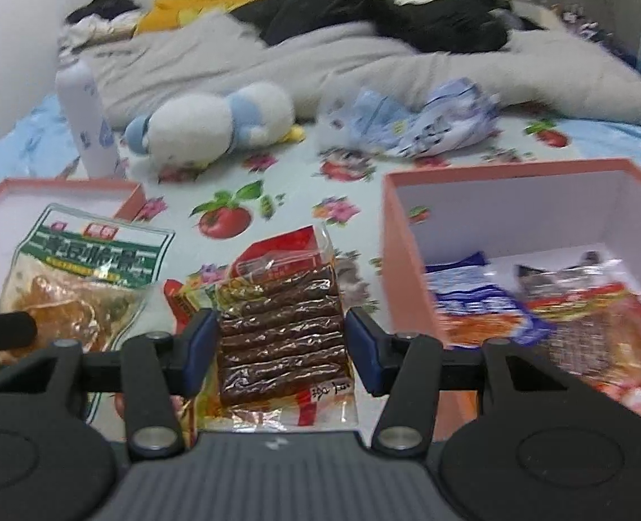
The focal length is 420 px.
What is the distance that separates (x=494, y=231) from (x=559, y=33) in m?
1.016

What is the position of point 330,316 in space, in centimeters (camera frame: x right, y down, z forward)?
(0.4, 2.0, 14.7)

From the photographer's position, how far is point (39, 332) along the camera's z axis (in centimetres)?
18.7

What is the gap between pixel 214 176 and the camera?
23.63 inches

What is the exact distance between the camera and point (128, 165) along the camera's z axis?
65.0 centimetres

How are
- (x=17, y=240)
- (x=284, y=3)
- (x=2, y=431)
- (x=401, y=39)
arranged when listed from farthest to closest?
(x=284, y=3) > (x=401, y=39) > (x=17, y=240) > (x=2, y=431)

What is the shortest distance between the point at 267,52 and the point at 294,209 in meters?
0.456

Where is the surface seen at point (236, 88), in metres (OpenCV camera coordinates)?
(-0.144, -0.301, 0.675)

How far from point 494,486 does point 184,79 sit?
0.841 m

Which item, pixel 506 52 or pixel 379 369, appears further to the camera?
pixel 506 52

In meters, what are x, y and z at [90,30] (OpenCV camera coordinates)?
(-1.056, -1.058, 1.508)

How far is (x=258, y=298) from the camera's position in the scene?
0.497 ft

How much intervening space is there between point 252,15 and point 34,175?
0.795 m

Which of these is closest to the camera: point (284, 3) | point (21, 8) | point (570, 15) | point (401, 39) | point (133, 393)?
point (133, 393)

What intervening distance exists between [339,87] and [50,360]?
2.169 ft

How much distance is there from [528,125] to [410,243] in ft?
1.808

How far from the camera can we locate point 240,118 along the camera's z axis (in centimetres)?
58.4

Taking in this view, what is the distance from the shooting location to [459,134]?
0.584 meters

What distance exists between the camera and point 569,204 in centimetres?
40.4

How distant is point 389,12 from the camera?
82.2cm

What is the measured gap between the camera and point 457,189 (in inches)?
15.26

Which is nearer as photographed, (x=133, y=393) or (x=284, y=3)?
(x=133, y=393)
